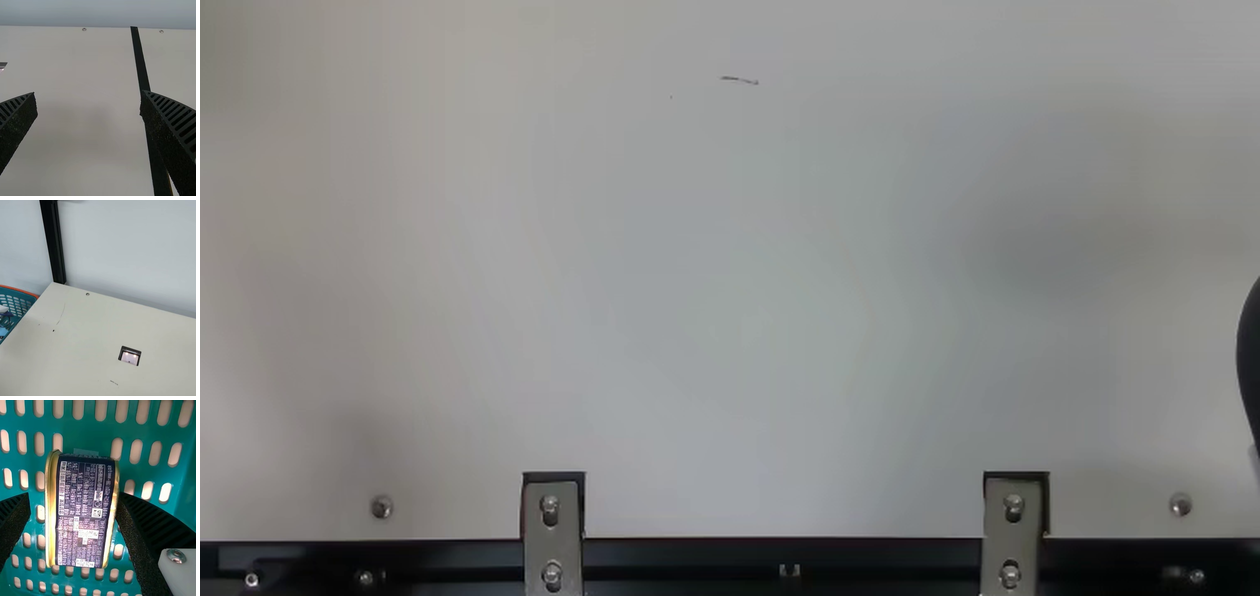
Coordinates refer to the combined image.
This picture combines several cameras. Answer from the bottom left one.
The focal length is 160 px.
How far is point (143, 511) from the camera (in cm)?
10.5
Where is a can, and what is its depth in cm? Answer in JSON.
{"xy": [84, 514], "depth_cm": 11.8}
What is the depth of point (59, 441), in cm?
15.6
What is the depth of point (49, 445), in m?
0.158
